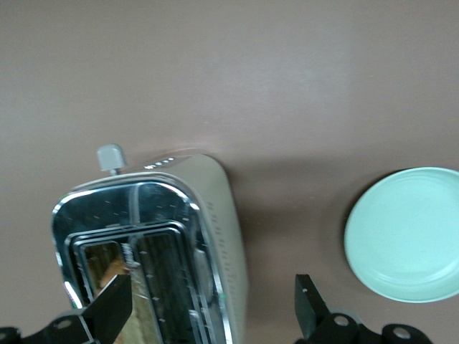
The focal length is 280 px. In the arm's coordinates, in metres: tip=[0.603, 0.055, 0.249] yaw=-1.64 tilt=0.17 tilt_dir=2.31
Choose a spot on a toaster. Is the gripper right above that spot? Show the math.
Toaster: pixel (156, 222)
Going straight down, the gripper lands at: (245, 180)
Gap right in the image ≈ -0.064 m
Gap up in the image ≈ 0.006 m (measured parallel to the ground, though from here the point appears below the landing spot)
Image right, in the arm's axes = (cos(yaw), sin(yaw)) = (cos(-1.64), sin(-1.64)) = (-0.069, -0.998)
Image up, in the arm's axes = (-sin(yaw), cos(yaw)) = (0.998, -0.069)
Move = gap right × image right + gap up × image up = -0.064 × (-0.069, -0.998) + 0.006 × (0.998, -0.069) = (0.010, 0.063) m
Target = tip + move = (0.603, 0.055) + (0.010, 0.063) = (0.613, 0.118) m
Length of the move = √(0.010² + 0.063²) = 0.064 m
Lined up (within 0.02 m)? 0.064 ≥ 0.02, so no
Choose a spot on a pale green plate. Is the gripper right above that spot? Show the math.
Pale green plate: pixel (402, 233)
Going straight down, the gripper lands at: (245, 180)
Gap right in the image ≈ 0.228 m
Gap up in the image ≈ -0.076 m
Image right, in the arm's axes = (cos(yaw), sin(yaw)) = (cos(-1.64), sin(-1.64)) = (-0.069, -0.998)
Image up, in the arm's axes = (-sin(yaw), cos(yaw)) = (0.998, -0.069)
Move = gap right × image right + gap up × image up = 0.228 × (-0.069, -0.998) + (-0.076) × (0.998, -0.069) = (-0.092, -0.222) m
Target = tip + move = (0.603, 0.055) + (-0.092, -0.222) = (0.511, -0.167) m
Length of the move = √((-0.092)² + (-0.222)²) = 0.240 m
Lined up (within 0.02 m)? 0.240 ≥ 0.02, so no
